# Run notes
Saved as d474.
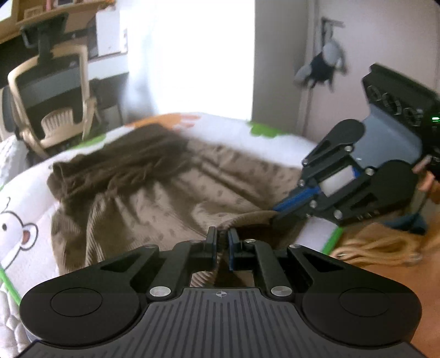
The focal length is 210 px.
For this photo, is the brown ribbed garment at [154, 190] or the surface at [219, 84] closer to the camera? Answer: The nearer one is the brown ribbed garment at [154, 190].
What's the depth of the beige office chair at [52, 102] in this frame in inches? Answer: The depth is 30.4 in.
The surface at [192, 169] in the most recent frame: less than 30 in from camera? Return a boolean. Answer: true
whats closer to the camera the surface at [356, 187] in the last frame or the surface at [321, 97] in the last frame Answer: The surface at [356, 187] in the last frame.
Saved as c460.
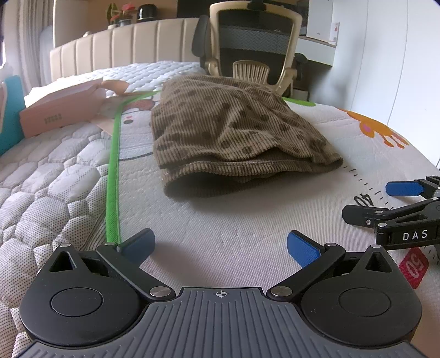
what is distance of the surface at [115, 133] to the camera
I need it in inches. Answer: The surface at [115, 133] sits about 11.2 in away.
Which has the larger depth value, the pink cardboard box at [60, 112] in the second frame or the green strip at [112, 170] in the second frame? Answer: the pink cardboard box
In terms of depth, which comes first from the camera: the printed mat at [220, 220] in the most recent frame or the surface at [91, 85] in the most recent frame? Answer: Should be the printed mat at [220, 220] in the most recent frame.
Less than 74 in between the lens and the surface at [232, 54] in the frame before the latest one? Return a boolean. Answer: true
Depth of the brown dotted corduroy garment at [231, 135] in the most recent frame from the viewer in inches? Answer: I'd say 8.7 in.
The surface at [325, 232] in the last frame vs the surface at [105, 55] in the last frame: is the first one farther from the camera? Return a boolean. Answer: false
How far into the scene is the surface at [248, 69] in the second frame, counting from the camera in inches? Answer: Depth: 38.6 in.
